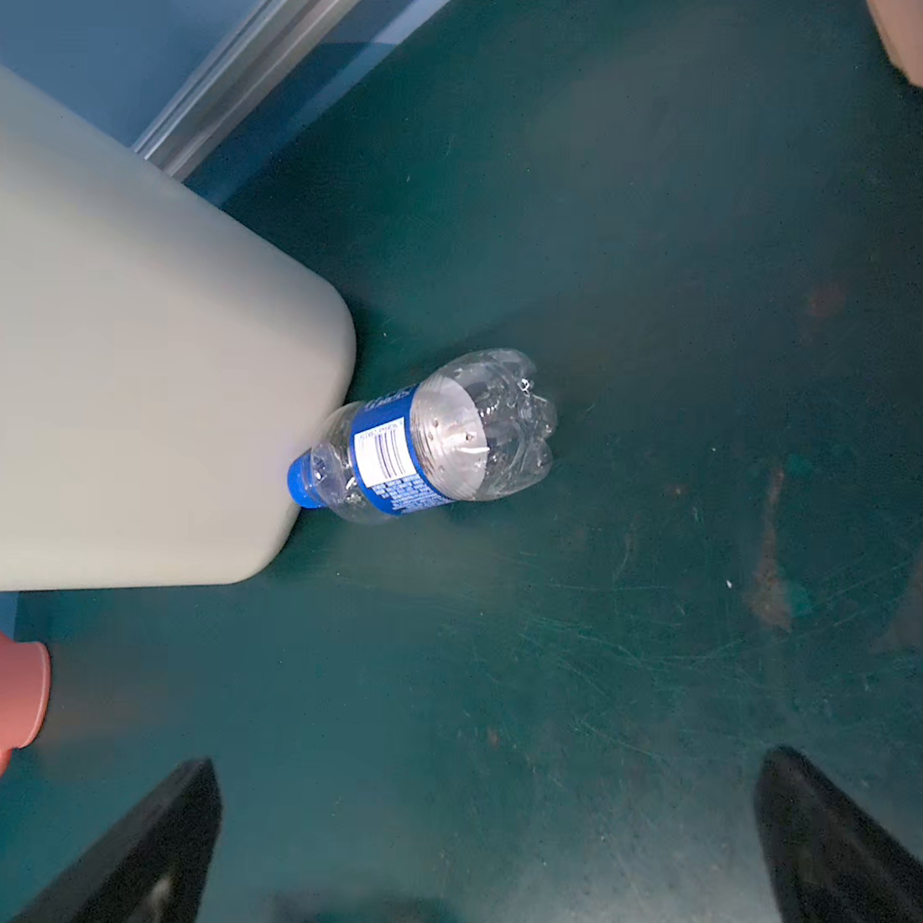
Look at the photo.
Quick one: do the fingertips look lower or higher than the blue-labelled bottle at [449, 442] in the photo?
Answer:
Lower
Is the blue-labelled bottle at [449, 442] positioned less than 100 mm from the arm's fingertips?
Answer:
No
